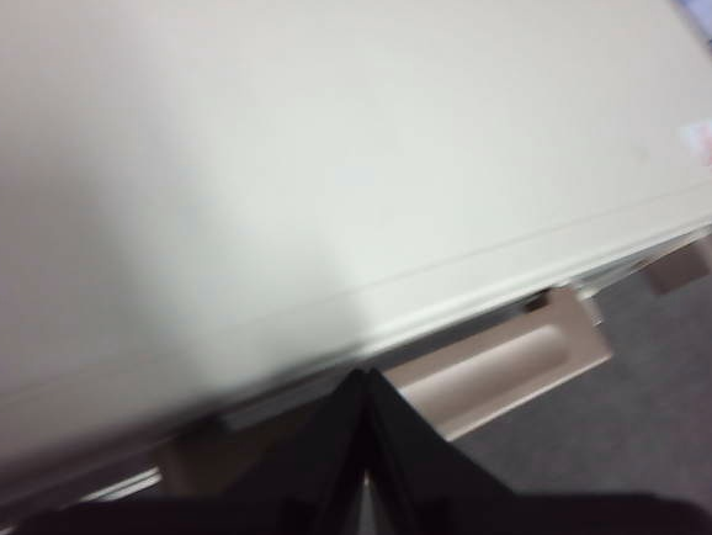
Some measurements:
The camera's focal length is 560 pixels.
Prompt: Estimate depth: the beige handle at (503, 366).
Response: 152 mm

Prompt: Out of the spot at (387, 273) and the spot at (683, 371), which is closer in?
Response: The spot at (387, 273)

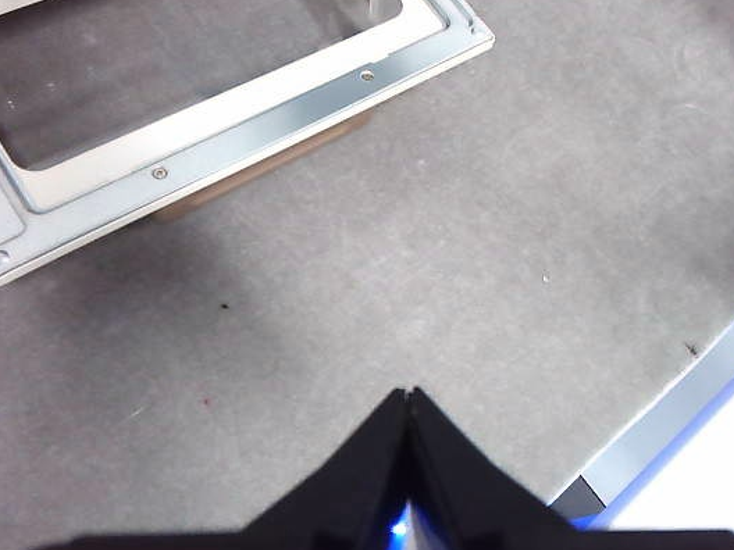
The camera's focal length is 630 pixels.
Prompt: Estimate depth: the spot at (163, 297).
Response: 331 mm

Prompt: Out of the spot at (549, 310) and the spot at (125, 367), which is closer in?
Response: The spot at (125, 367)

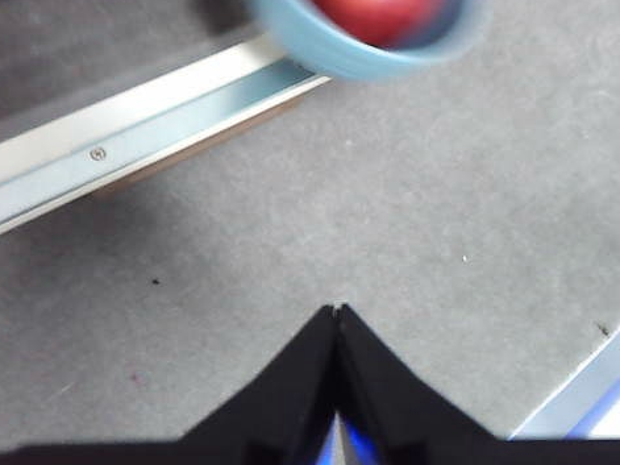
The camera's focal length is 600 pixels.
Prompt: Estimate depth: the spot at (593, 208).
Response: 406 mm

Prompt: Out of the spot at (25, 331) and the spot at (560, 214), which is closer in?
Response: The spot at (25, 331)

